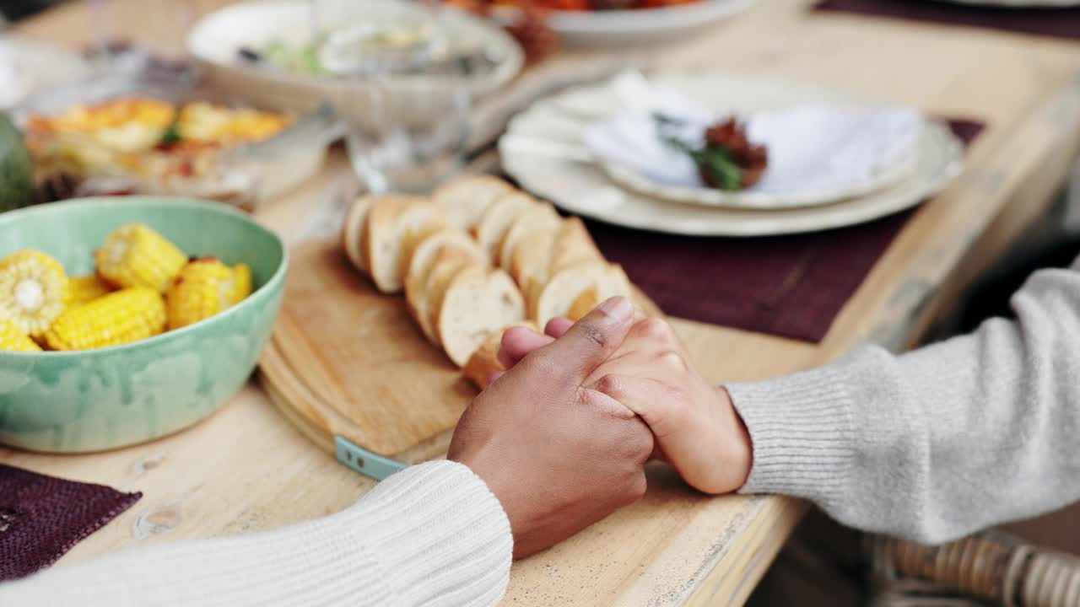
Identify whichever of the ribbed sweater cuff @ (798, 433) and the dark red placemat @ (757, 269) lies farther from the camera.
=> The dark red placemat
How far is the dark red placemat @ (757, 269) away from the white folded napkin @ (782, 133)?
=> Approximately 152 mm
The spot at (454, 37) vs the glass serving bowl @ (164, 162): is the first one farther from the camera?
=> Yes
